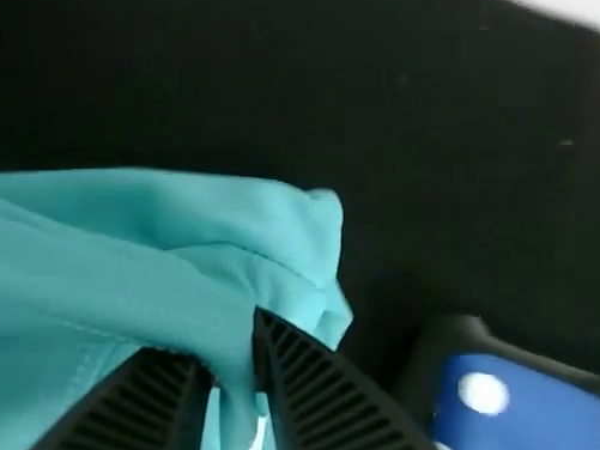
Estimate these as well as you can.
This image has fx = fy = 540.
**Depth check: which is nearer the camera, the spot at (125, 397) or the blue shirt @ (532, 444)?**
The spot at (125, 397)

